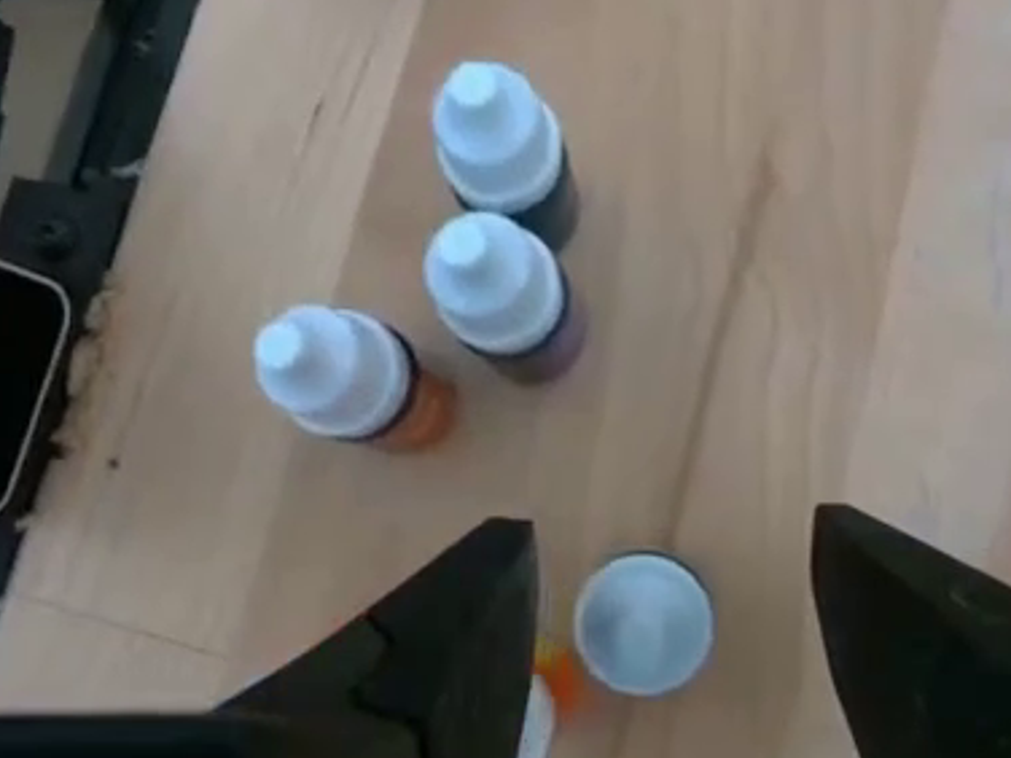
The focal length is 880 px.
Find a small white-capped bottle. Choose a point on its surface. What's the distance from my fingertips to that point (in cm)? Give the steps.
Where the fingertips would meet: at (677, 540), depth ~ 10.9 cm
Small white-capped bottle: at (340, 372), depth ~ 11.3 cm
Ahead = object depth - fingertip depth = 11.3 - 10.9 = 0.4 cm
Right of the fingertips ~ -4.3 cm
Down from the fingertips ~ -2.1 cm
Distance = sqrt(ahead**2 + right**2 + down**2) = sqrt(0.4**2 + (-4.3)**2 + (-2.1)**2) = 4.8 cm
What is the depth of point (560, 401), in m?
0.149
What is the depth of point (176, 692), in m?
0.148
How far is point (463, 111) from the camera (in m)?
0.111
